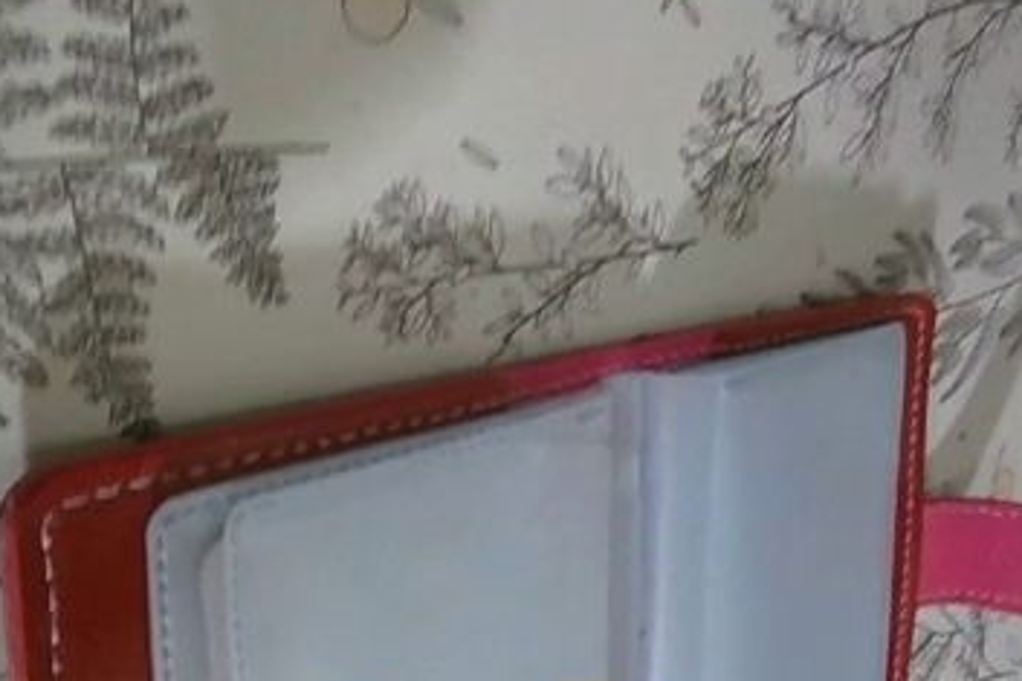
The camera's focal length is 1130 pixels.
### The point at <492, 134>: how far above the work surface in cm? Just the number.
0.0

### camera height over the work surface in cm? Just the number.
9.8

